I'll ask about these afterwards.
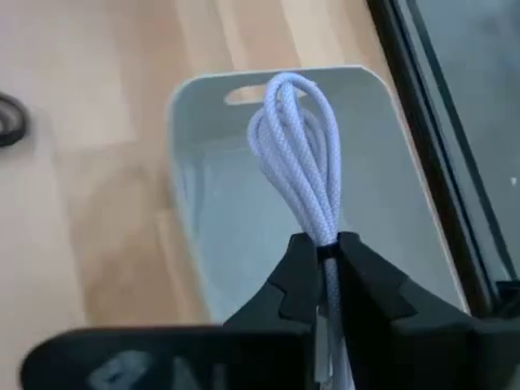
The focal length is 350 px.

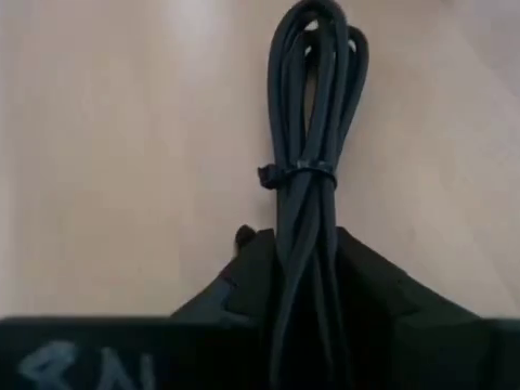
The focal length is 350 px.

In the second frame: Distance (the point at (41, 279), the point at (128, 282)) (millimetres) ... 21
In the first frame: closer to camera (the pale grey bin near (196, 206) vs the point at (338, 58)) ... pale grey bin near (196, 206)
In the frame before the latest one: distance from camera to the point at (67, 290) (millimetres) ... 201
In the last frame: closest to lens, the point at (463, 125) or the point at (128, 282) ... point at (128, 282)
